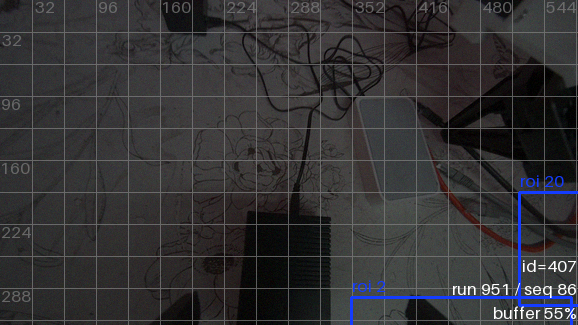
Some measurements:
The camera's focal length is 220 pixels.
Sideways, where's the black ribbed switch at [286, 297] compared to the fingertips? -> left by 1.0cm
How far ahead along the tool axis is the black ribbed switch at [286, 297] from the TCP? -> 4.5cm
